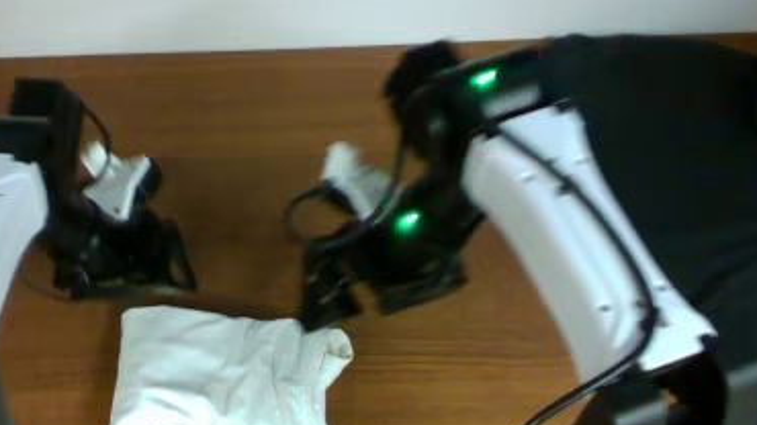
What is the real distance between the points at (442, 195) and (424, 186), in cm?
1.9
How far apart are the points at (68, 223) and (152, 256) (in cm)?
8.8
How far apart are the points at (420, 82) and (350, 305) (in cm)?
17.0
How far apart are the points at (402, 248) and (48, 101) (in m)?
0.307
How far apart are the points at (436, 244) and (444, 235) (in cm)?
1.0
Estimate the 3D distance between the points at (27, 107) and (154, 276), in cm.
17.3
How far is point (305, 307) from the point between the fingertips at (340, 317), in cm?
5.9
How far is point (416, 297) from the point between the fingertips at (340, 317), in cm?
8.4
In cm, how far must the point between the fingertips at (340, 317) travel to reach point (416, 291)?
8.8
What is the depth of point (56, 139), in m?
0.679
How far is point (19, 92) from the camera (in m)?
0.755
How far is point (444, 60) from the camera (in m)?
0.679
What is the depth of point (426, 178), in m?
0.682
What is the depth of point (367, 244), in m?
0.714
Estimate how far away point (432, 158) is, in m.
0.611
